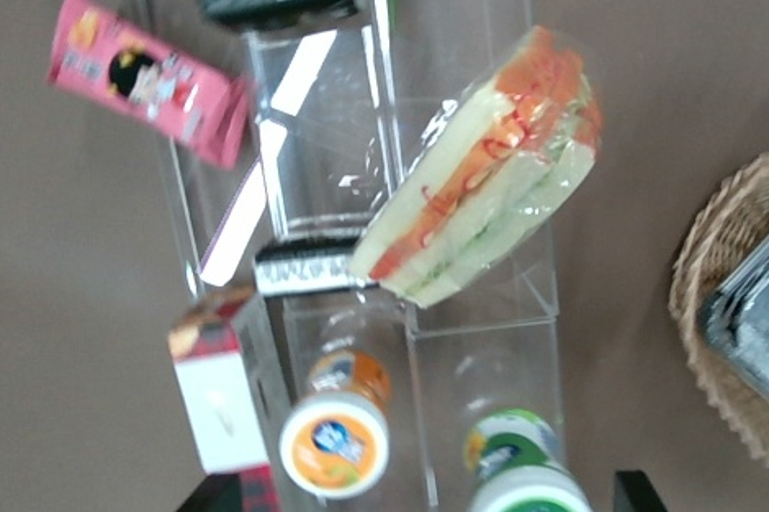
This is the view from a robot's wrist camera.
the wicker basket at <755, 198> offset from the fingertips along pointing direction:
12.0 in.
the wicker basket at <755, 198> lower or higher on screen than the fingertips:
Higher.
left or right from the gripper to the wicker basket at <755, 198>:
Right.
